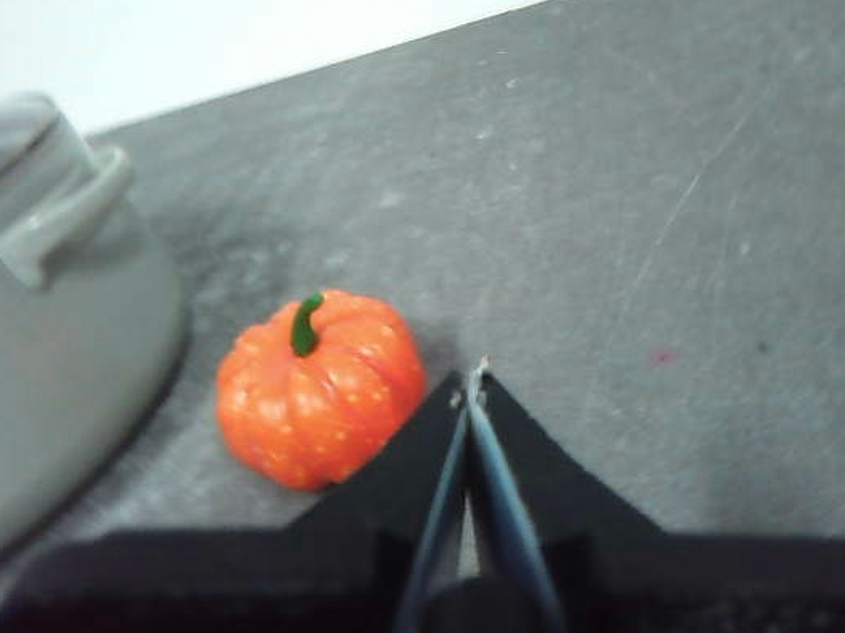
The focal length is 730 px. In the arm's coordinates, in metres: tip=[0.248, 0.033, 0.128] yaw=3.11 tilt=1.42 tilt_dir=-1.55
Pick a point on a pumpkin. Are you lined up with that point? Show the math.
Pumpkin: at (319, 390)
Where the gripper would land if it went straight down: below the image
Offset right in the image ≈ -0.078 m
Offset up in the image ≈ 0.101 m
Image right, in the arm's axes = (cos(yaw), sin(yaw)) = (cos(3.11), sin(3.11)) = (-1.000, 0.032)
Image up, in the arm's axes = (-sin(yaw), cos(yaw)) = (-0.032, -1.000)
Move = offset right * image right + offset up * image up = -0.078 * (-1.000, 0.032) + 0.101 * (-0.032, -1.000) = (0.075, -0.103) m
Target = tip + move = (0.248, 0.033) + (0.075, -0.103) = (0.323, -0.070) m
Length of the move = sqrt(0.075^2 + (-0.103)^2) = 0.127 m
Lined up (within 0.02 m)? 0.127 >= 0.02, so no
